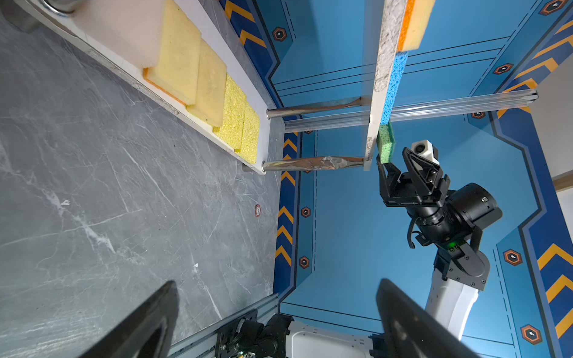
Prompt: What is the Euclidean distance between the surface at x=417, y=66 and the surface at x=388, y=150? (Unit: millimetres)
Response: The straight-line distance between the surface at x=417, y=66 and the surface at x=388, y=150 is 525 mm.

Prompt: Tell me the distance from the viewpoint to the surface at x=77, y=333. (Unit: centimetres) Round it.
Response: The range from the camera to the surface at x=77, y=333 is 23 cm.

